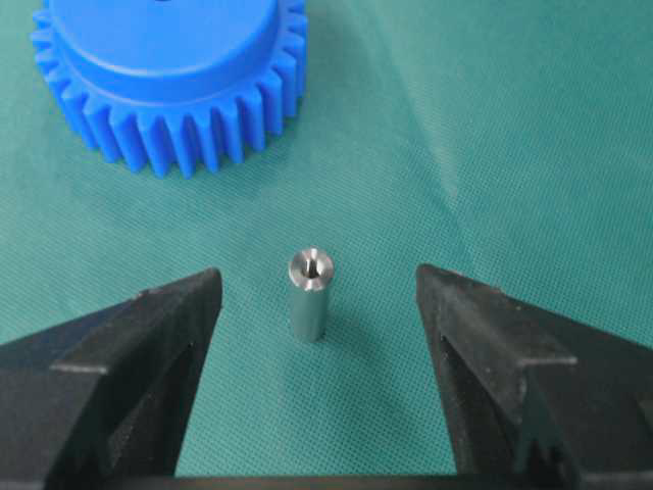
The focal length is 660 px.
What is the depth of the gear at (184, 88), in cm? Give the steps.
True size ≈ 8.0 cm
Endpoints: (49, 88), (304, 88)
Size in pixels = 304 - 49 = 255 px
Depth = focal length * true size / size in pixels = 660 * 8.0 / 255 = 20.7 cm
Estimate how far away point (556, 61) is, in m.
0.243
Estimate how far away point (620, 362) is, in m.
0.091
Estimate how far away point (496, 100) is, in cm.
23.5
